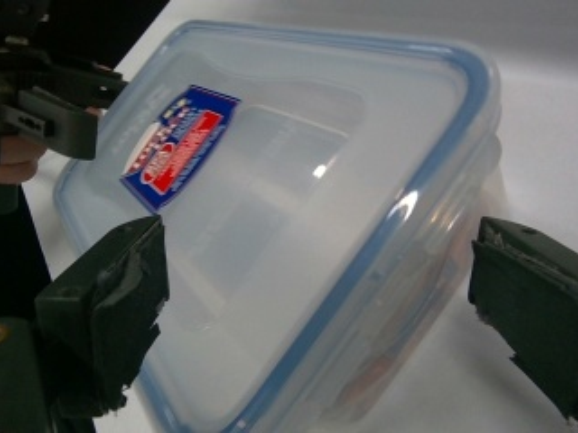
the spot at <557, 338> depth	7 cm
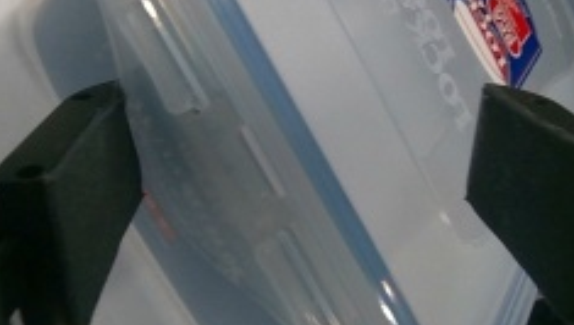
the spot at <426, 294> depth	10 cm
